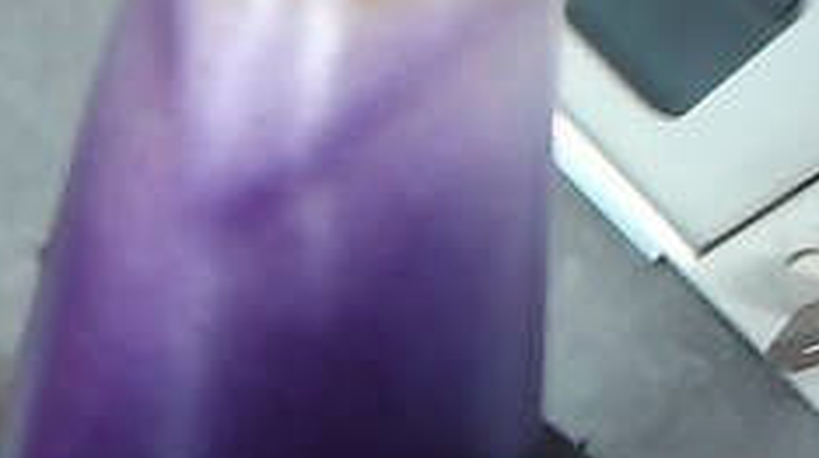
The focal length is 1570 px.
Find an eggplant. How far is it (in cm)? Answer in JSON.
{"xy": [299, 319], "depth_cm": 8.9}
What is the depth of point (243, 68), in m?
0.090
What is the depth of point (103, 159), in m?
0.095
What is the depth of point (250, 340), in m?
0.088
